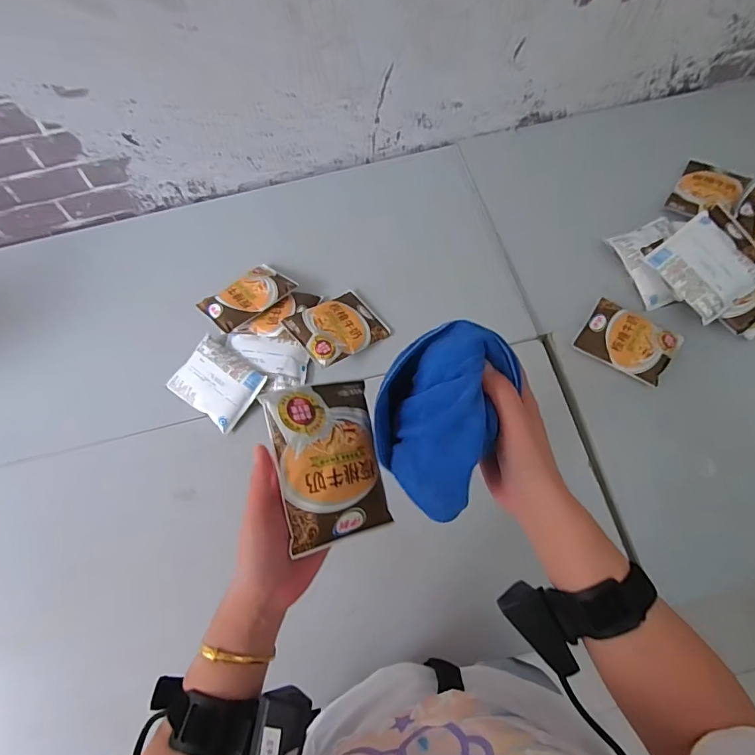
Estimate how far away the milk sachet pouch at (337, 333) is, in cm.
64.0
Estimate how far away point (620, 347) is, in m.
0.628
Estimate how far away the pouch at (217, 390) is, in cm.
62.6
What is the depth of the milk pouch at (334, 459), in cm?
36.2
